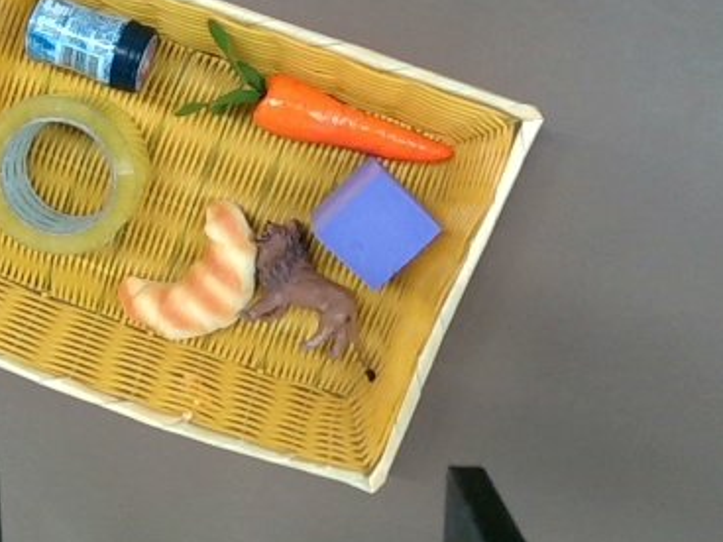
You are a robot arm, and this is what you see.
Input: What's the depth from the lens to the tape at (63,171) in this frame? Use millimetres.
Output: about 550mm
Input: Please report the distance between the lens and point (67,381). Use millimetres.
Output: about 535mm
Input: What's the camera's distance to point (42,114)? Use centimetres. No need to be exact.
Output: about 49cm
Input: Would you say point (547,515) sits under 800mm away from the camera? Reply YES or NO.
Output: YES
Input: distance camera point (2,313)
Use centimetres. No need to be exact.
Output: about 55cm
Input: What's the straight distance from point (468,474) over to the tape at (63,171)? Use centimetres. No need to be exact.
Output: about 48cm
